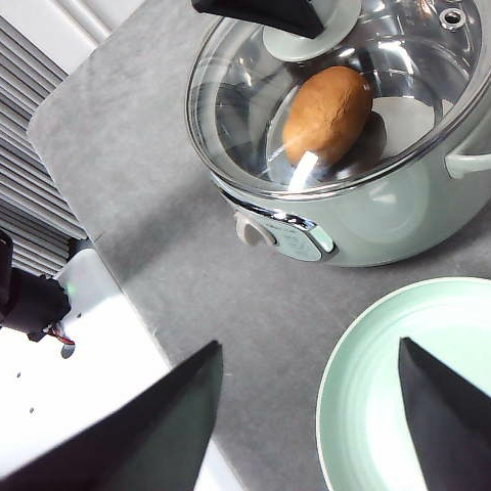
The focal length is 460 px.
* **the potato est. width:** 6 centimeters
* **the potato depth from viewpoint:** 36 centimeters
